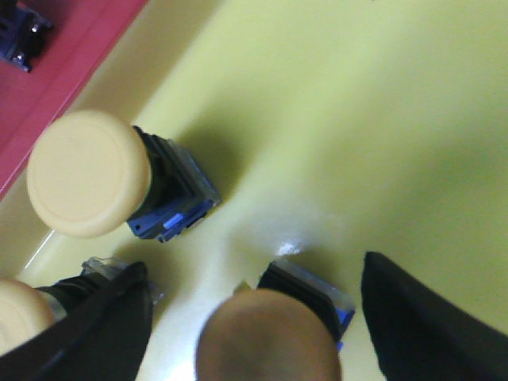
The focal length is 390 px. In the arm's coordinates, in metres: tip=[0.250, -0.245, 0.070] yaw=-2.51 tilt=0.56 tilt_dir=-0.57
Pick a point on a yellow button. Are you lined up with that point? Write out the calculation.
Yellow button: pixel (270, 337)
Going straight down, the gripper lands at: (261, 288)
Gap right in the image ≈ 0.006 m
Gap up in the image ≈ -0.008 m
Image right, in the arm's axes = (cos(yaw), sin(yaw)) = (cos(-2.51), sin(-2.51)) = (-0.807, -0.590)
Image up, in the arm's axes = (-sin(yaw), cos(yaw)) = (0.590, -0.807)
Move = gap right * image right + gap up * image up = 0.006 * (-0.807, -0.590) + (-0.008) * (0.590, -0.807) = (-0.010, 0.003) m
Goal = tip + move = (0.250, -0.245) + (-0.010, 0.003) = (0.240, -0.242) m
Length of the move = sqrt((-0.010)^2 + 0.003^2) = 0.010 m
Lined up (within 0.02 m)? 0.010 < 0.02, so yes
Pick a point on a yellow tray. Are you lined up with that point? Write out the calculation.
Yellow tray: pixel (381, 111)
Going straight down, the gripper lands at: (261, 288)
Gap right in the image ≈ 0.043 m
Gap up in the image ≈ 0.070 m
Image right, in the arm's axes = (cos(yaw), sin(yaw)) = (cos(-2.51), sin(-2.51)) = (-0.807, -0.590)
Image up, in the arm's axes = (-sin(yaw), cos(yaw)) = (0.590, -0.807)
Move = gap right * image right + gap up * image up = 0.043 * (-0.807, -0.590) + 0.070 * (0.590, -0.807) = (0.007, -0.082) m
Goal = tip + move = (0.250, -0.245) + (0.007, -0.082) = (0.257, -0.327) m
Length of the move = sqrt(0.007^2 + (-0.082)^2) = 0.082 m
Lined up (within 0.02 m)? 0.082 >= 0.02, so no
